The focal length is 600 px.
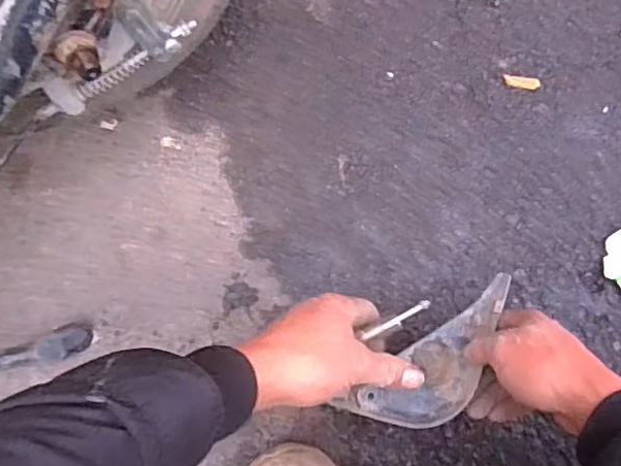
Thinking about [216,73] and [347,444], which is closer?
[347,444]

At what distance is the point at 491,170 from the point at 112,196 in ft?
1.346

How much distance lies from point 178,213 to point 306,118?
171 mm

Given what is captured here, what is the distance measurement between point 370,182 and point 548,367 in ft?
1.009

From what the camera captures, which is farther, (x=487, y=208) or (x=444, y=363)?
(x=487, y=208)

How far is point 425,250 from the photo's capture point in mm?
627

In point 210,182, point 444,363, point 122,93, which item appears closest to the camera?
point 444,363

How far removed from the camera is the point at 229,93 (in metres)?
0.692

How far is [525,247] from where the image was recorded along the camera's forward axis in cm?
61.2

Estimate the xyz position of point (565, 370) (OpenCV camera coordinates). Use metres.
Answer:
(0.176, 0.095, 0.393)

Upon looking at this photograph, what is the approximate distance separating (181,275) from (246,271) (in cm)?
6.7

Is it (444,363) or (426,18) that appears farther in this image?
(426,18)

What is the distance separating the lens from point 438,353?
1.685 ft

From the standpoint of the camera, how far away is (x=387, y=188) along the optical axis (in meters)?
0.648

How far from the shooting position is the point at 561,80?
642mm

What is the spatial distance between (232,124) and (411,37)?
0.745ft

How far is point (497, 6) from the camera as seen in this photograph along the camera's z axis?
66.5cm

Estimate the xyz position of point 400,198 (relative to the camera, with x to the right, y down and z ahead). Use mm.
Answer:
(100, -38, 642)

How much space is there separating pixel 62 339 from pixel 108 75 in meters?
0.275

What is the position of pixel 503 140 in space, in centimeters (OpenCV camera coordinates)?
(21.8, -10.4, 63.9)

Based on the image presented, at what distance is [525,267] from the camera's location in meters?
0.607

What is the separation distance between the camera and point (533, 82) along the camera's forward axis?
639 mm

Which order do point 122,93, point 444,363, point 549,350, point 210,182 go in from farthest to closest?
point 210,182 > point 122,93 > point 444,363 > point 549,350
